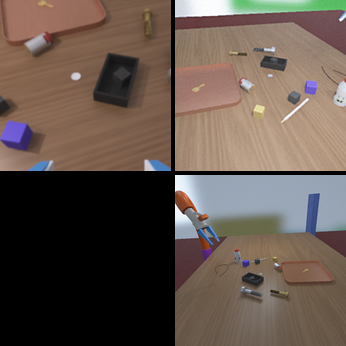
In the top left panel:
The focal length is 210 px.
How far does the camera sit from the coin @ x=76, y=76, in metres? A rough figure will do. In this image, the depth of the coin @ x=76, y=76 is roughly 0.46 m.
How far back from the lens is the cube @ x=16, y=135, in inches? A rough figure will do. From the viewpoint of this photo, the cube @ x=16, y=135 is 14 in away.
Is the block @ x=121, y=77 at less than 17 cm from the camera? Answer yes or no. no
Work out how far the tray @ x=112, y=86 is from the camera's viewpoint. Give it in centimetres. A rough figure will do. The tray @ x=112, y=86 sits 44 cm from the camera.
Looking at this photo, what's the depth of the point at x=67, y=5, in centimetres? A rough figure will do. The camera is separated from the point at x=67, y=5 by 63 cm.
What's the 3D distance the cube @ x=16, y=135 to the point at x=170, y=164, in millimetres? The point at x=170, y=164 lies at a distance from the cube @ x=16, y=135 of about 260 mm.
